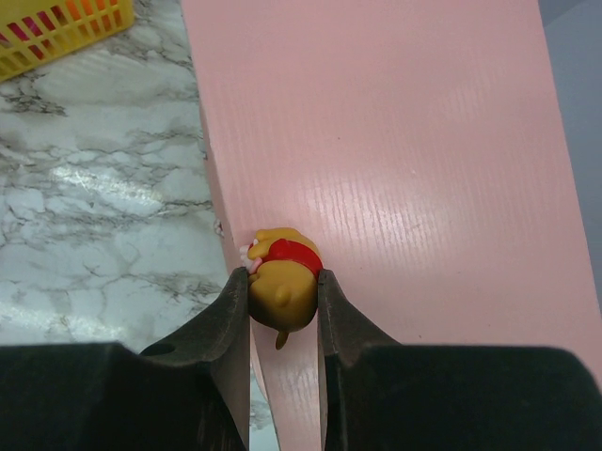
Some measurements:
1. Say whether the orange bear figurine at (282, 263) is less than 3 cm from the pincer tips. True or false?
true
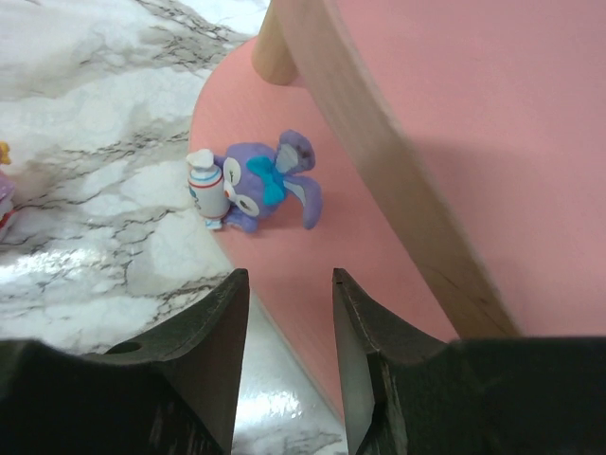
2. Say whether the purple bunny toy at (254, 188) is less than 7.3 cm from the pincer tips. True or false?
true
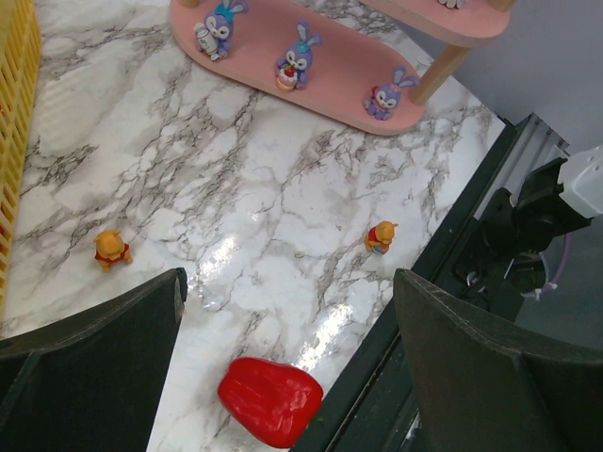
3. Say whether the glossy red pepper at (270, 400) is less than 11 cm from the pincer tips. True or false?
false
